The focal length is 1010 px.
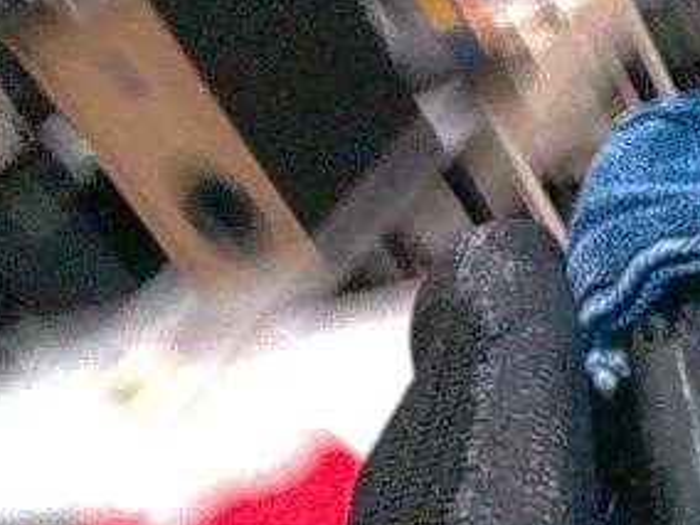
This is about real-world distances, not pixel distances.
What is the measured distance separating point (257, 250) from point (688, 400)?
37.84 inches

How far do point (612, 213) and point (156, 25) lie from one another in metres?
0.873

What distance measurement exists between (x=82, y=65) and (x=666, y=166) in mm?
959

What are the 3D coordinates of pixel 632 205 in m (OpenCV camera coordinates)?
(0.024, -0.005, 0.085)

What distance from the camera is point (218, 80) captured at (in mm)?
935

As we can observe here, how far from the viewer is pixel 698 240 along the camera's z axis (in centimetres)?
7.6

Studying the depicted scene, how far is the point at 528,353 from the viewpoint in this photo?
6.7cm

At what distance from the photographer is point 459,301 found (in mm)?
75

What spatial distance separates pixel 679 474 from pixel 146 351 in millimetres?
883

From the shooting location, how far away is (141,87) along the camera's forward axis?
96.6 cm

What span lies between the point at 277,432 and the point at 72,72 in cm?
47.5

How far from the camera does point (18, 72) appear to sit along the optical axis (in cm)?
106.3

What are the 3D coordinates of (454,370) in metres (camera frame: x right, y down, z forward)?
(0.007, 0.007, 0.068)

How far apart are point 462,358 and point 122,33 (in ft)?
3.021

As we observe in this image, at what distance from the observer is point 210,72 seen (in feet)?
3.057

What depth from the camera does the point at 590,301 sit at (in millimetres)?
76

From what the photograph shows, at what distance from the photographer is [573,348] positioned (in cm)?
6.9

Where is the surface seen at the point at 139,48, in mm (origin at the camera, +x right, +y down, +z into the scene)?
(-191, -197, 937)
